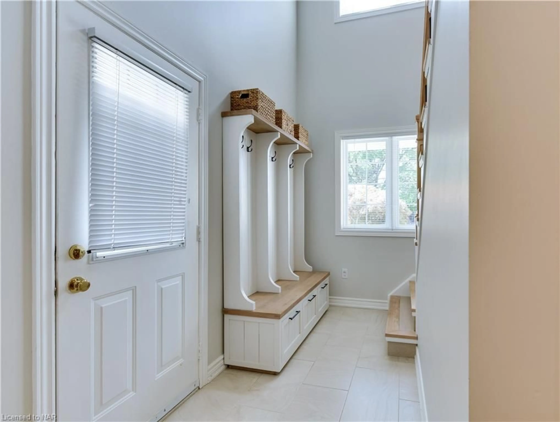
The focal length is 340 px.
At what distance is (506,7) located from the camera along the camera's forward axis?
0.62 m

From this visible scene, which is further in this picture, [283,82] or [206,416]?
[283,82]

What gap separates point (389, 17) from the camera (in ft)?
13.3

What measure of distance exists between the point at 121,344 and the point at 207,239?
34.5 inches

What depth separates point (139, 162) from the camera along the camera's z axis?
68.6 inches

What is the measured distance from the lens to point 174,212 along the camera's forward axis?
79.5 inches

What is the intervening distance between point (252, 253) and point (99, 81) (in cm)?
191

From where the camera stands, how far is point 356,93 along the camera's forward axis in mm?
4195

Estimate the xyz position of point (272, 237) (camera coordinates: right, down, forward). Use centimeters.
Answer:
(-8, 28, 347)

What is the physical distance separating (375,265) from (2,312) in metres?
3.66

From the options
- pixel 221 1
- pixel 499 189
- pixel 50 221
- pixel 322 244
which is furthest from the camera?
pixel 322 244

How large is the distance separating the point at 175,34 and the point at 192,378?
2139 mm

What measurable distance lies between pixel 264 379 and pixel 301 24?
167 inches

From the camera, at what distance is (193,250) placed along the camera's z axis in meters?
2.20

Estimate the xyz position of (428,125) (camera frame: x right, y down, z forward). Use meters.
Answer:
(0.64, -0.37, 1.45)

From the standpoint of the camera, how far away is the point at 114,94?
1.60 metres

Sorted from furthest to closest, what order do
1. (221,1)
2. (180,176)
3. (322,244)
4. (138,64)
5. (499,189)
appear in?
(322,244)
(221,1)
(180,176)
(138,64)
(499,189)

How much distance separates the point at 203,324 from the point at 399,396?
1.33 m

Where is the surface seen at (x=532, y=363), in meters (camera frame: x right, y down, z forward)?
(0.45, 0.27, 0.60)

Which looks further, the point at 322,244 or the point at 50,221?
the point at 322,244

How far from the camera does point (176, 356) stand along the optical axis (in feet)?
6.64

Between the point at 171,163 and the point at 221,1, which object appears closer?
the point at 171,163

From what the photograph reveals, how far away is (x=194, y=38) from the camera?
223 centimetres
